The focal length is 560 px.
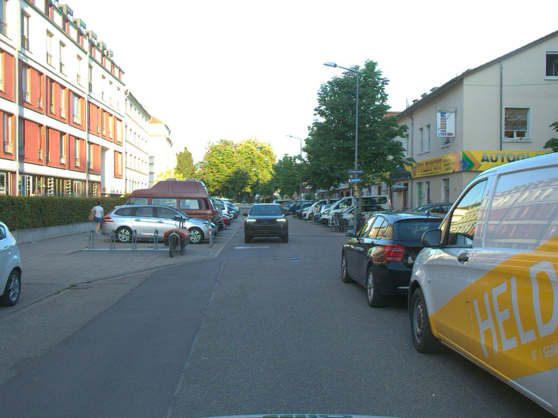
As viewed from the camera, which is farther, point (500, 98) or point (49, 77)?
point (49, 77)

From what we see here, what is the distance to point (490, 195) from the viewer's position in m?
4.60

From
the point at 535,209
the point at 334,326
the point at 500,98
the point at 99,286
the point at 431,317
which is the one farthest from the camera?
the point at 500,98

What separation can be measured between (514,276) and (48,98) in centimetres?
4283

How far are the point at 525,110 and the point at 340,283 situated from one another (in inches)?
934

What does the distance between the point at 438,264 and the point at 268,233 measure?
1673 centimetres

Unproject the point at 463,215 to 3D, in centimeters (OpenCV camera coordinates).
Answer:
(174, 5, 531)

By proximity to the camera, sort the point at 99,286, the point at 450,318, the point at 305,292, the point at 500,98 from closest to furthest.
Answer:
the point at 450,318 < the point at 305,292 < the point at 99,286 < the point at 500,98

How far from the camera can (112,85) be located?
59696mm

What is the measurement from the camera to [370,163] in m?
35.5

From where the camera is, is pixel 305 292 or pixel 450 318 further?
pixel 305 292

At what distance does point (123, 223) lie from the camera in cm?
2191

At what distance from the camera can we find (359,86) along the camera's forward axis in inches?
1261

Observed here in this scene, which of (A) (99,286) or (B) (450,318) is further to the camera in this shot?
(A) (99,286)

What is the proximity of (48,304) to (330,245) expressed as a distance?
41.0ft

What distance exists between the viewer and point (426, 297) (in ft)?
19.4

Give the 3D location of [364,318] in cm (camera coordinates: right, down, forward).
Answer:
(119, 144, 778)

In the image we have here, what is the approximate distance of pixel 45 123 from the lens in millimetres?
40839

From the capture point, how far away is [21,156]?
1459 inches

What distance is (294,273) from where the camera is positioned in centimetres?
1264

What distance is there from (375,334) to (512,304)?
341 cm

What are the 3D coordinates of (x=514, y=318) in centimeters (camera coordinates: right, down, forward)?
(162, 72, 388)

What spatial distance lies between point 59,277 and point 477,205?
10153 millimetres
